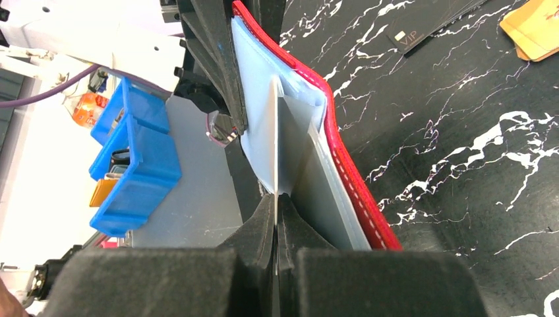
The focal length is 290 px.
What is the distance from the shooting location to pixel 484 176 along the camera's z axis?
262 millimetres

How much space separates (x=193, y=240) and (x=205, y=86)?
288 millimetres

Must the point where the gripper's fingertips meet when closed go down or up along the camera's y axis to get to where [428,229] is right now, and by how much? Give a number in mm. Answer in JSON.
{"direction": "down", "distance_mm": 49}

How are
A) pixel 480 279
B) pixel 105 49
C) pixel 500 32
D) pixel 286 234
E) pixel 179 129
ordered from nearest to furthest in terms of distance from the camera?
pixel 286 234 < pixel 480 279 < pixel 500 32 < pixel 105 49 < pixel 179 129

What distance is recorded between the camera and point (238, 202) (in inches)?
18.71

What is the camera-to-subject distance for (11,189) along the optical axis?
182.5 cm

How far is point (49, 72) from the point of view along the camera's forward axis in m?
1.168

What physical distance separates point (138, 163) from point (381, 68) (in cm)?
45.6

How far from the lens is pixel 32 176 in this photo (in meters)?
1.901

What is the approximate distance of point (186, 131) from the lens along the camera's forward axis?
66.0cm

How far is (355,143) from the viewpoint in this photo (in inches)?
14.21

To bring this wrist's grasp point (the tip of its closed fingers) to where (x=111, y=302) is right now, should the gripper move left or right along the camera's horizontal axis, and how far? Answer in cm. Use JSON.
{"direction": "left", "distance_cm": 1.6}

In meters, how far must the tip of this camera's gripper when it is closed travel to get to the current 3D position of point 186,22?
0.117

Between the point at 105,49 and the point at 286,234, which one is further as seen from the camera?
the point at 105,49

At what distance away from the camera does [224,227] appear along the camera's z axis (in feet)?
1.594

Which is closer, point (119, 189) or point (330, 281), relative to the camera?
point (330, 281)

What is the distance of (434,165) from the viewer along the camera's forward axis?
294 mm

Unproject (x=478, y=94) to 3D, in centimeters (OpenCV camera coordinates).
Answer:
(19.8, -6.6, 28.3)

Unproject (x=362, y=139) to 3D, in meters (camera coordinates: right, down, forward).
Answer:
(0.102, -0.028, 0.356)

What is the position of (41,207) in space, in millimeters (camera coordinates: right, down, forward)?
(-1499, 286, 1773)

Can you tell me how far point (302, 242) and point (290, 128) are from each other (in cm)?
5.0

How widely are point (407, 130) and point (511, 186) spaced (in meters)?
0.111

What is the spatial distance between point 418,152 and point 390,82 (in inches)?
3.85

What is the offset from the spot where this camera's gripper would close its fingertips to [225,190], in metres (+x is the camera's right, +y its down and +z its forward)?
(-0.094, 0.033, 0.359)

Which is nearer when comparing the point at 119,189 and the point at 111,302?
the point at 111,302

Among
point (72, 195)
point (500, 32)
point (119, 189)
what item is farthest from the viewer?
point (72, 195)
